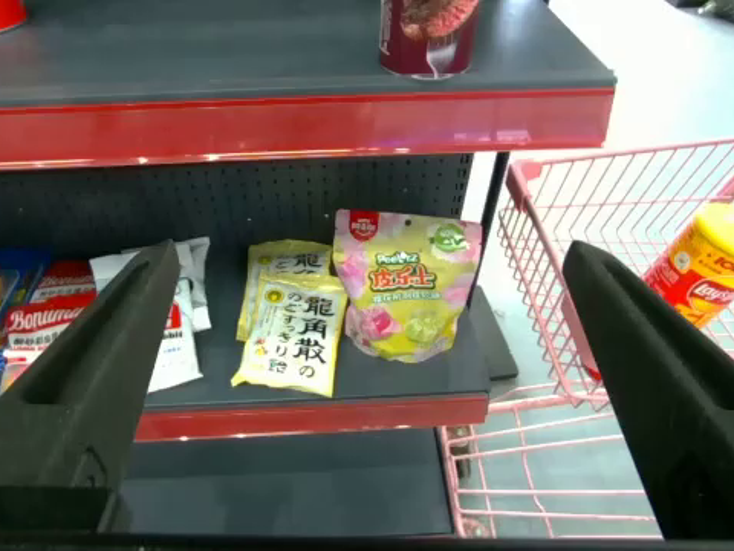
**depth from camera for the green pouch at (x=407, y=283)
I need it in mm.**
619

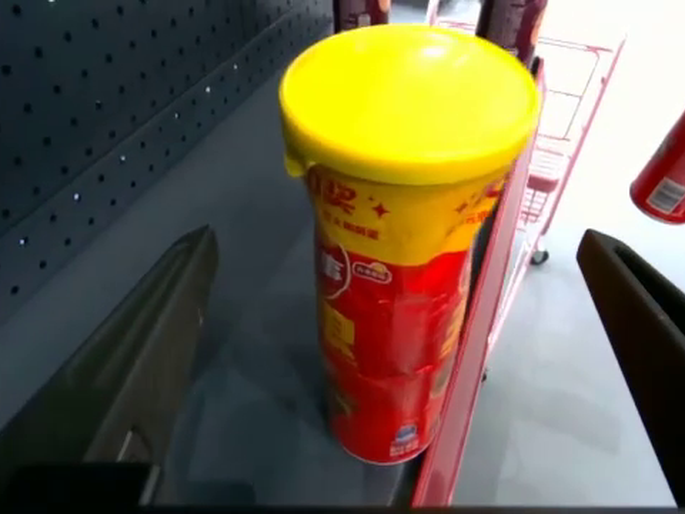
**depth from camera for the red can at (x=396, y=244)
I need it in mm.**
141

